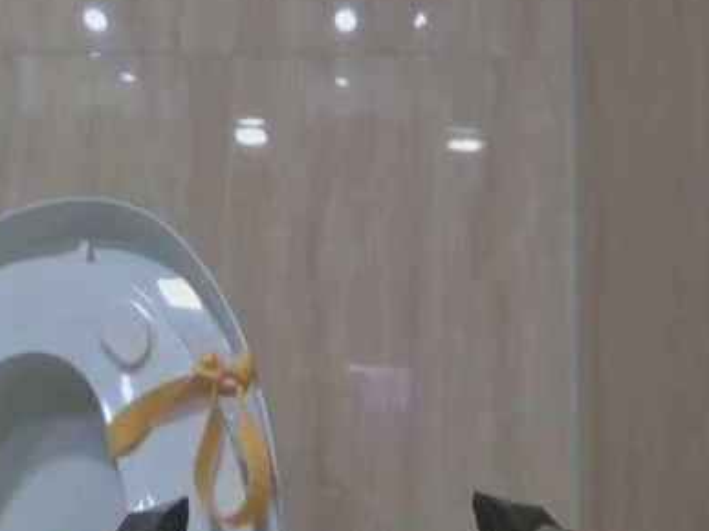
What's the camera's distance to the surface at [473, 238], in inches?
27.4 inches from the camera.
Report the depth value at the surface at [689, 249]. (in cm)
It's roughly 46.9 centimeters from the lens.
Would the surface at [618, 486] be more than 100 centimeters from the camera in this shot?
No
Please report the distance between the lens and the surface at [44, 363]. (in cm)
It's roughly 40.1 centimeters from the lens.
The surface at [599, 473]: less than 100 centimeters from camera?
Yes
